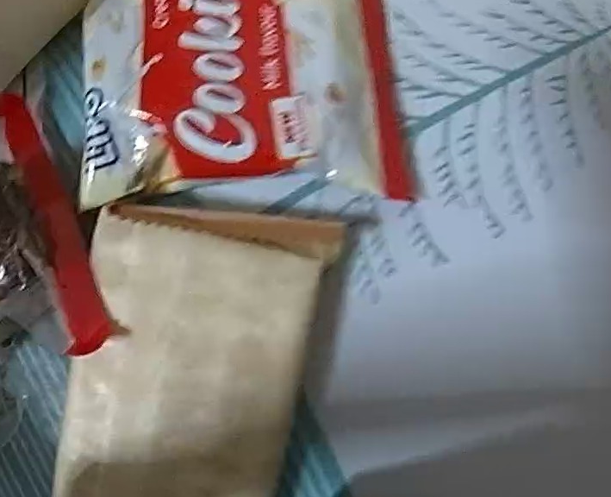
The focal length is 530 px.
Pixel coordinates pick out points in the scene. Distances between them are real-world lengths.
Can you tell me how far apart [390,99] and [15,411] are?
0.138 meters

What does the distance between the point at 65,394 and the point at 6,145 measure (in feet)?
0.245

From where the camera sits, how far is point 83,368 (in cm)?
12.0

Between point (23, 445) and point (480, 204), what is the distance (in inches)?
5.72

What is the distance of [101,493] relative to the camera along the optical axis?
115 millimetres

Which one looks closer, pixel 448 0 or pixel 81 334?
pixel 81 334

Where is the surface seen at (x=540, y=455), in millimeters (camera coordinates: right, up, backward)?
(66, -49, -125)

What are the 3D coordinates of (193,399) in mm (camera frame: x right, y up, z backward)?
(-26, -36, -119)

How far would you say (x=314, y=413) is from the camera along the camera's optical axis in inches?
5.09

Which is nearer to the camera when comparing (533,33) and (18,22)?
(18,22)

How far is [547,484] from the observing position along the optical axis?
0.124 meters

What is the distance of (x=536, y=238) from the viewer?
132 millimetres

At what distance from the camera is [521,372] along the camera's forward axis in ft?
0.421

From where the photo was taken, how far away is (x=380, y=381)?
5.11 inches

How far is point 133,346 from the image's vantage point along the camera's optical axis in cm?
12.0

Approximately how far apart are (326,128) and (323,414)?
7.2 cm

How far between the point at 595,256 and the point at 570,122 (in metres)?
0.037

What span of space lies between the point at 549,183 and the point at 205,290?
0.096 meters

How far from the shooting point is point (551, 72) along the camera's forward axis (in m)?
0.137

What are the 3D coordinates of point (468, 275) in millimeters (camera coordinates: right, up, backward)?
(42, -5, -132)
